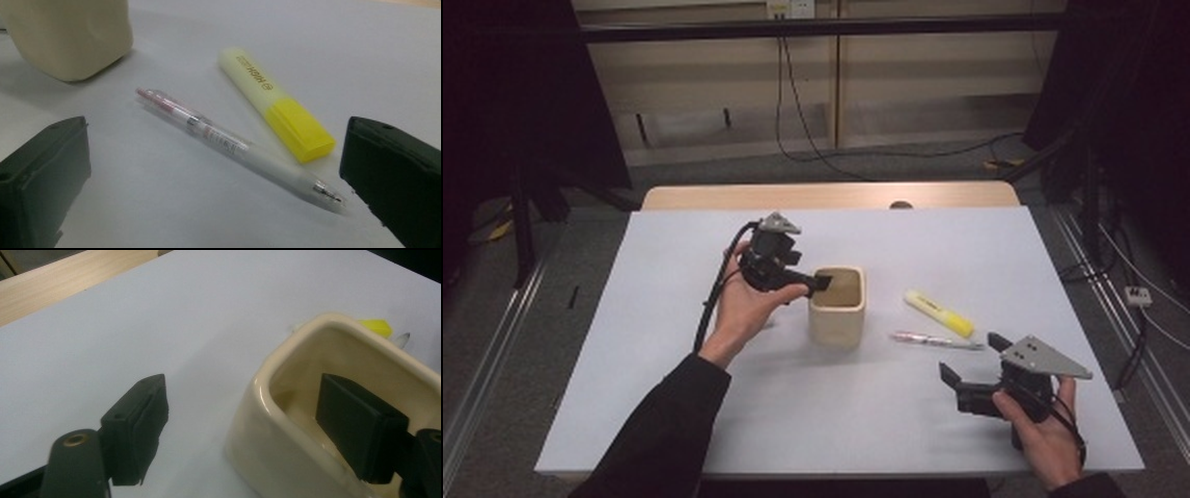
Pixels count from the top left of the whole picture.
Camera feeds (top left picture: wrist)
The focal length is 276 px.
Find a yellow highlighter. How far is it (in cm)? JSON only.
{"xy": [275, 103], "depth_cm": 17.9}
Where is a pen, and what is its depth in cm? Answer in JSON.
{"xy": [238, 147], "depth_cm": 16.1}
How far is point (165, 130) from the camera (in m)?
0.183
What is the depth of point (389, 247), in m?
0.124
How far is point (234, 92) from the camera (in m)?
0.210
